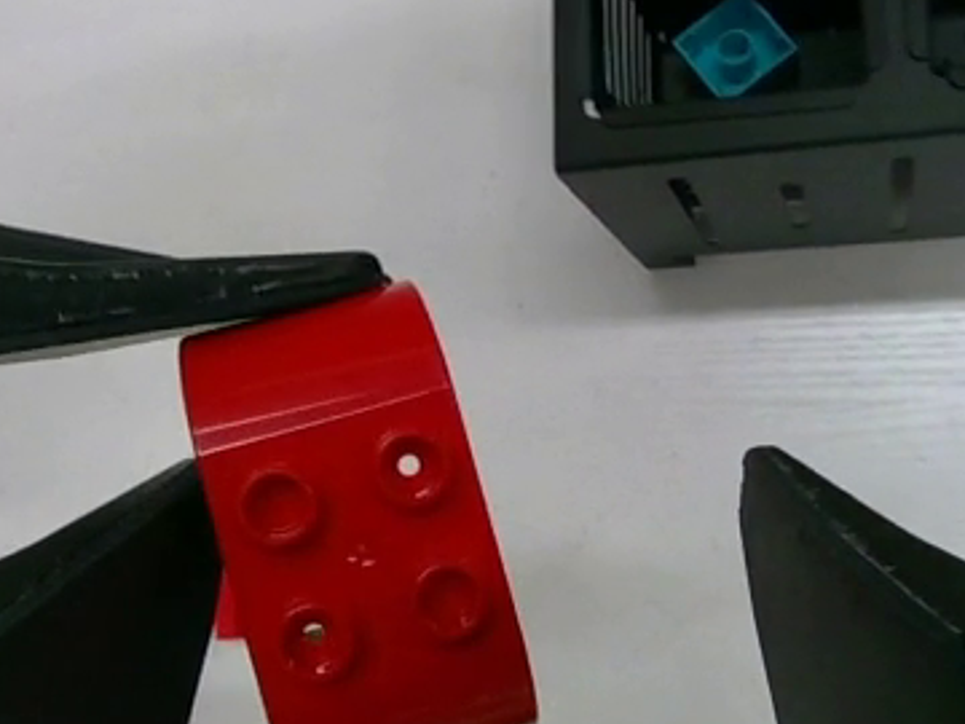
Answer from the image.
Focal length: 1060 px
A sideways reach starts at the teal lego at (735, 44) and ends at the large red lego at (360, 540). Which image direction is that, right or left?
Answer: left
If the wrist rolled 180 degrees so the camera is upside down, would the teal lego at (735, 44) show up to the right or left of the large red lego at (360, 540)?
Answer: left
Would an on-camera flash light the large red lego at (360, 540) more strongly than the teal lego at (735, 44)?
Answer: yes
